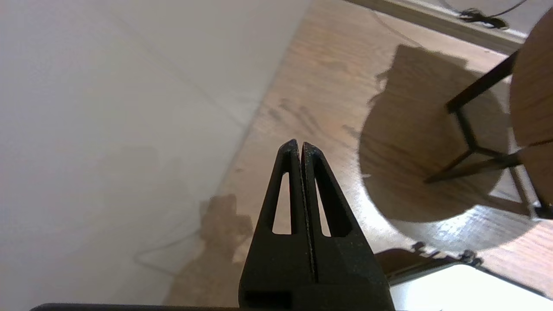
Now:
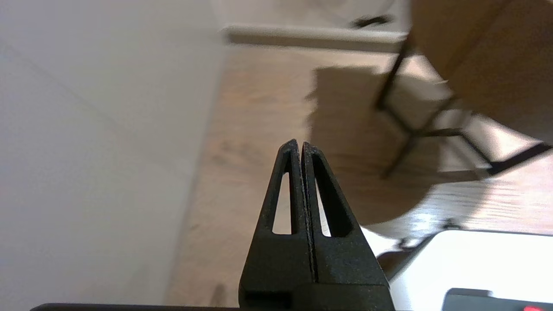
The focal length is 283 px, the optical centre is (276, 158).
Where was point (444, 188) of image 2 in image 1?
[484, 211]
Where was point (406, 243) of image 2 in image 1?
[422, 247]
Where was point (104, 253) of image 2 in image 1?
[166, 185]
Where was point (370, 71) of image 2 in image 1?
[460, 64]
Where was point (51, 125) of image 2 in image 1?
[148, 86]
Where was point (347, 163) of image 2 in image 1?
[395, 156]
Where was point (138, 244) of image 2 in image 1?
[191, 180]
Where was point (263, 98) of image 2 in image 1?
[334, 64]
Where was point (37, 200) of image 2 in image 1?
[129, 145]
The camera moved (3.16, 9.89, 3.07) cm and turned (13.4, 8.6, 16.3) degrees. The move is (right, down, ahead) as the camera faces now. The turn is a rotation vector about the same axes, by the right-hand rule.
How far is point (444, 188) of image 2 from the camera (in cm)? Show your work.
Same point in image 1: (484, 211)
Lens distortion: small
Without the rotation = (484, 211) rotated by (-13.4, -8.6, -16.3) degrees = (448, 220)
Shift in y = 220 - 188 = 32 px
Pixels from centre = 220 - 158 = 62 px
Depth = (focal length · move down - pixels from centre · move ahead) / shift = (283 · 9.89 - 62 · 3.07) / 32 = (2798.87 - 190.34) / 32 = 2608.53 / 32 = 81.5 cm
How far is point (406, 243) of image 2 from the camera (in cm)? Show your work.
Same point in image 1: (422, 247)
Lens distortion: small
Without the rotation = (422, 247) rotated by (-13.4, -8.6, -16.3) degrees = (410, 275)
Shift in y = 275 - 243 = 32 px
Pixels from centre = 275 - 158 = 117 px
Depth = (focal length · move down - pixels from centre · move ahead) / shift = (283 · 9.89 - 117 · 3.07) / 32 = (2798.87 - 359.19) / 32 = 2439.68 / 32 = 76.2 cm
